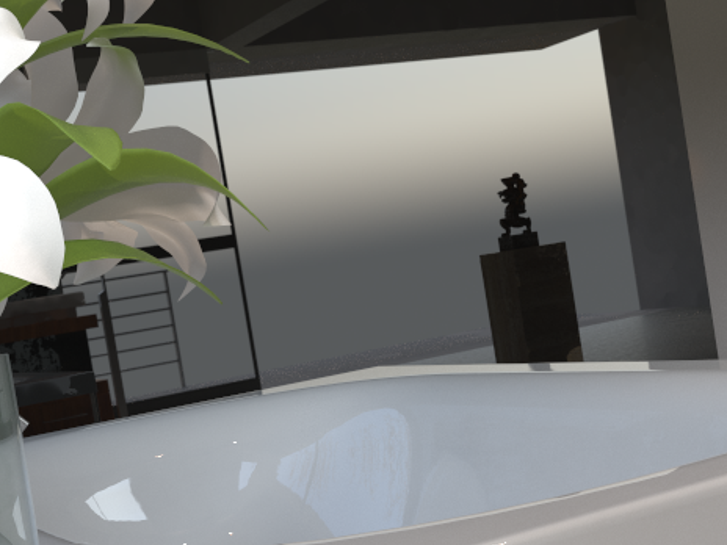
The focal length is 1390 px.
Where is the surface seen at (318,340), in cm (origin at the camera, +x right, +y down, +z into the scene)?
(-15, 23, 460)

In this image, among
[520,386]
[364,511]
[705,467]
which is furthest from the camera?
[364,511]

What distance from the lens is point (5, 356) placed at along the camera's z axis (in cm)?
81

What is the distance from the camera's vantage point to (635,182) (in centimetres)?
526

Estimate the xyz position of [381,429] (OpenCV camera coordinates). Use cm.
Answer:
(4, 33, 289)

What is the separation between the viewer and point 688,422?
6.95ft

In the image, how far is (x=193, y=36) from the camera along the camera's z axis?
84 centimetres

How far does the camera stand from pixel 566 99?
514 centimetres

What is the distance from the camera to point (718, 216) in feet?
17.9

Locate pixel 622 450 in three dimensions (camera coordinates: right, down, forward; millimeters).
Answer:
(419, 288, 2244)

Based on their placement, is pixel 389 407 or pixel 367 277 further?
pixel 367 277

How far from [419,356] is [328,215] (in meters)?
0.58

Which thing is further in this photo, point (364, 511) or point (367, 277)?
point (367, 277)

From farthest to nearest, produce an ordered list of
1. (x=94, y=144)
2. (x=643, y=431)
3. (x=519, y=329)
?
(x=519, y=329) → (x=643, y=431) → (x=94, y=144)

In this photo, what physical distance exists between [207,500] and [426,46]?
94.7 inches

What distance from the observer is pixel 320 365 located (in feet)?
15.1

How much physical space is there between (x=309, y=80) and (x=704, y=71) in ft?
5.60

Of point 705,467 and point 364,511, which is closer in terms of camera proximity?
point 705,467

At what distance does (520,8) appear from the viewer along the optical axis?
5.07 meters

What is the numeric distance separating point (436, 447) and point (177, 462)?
558 mm

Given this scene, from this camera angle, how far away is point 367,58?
476 cm

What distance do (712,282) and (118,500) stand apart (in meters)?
3.21

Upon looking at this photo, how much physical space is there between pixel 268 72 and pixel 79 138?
393 cm
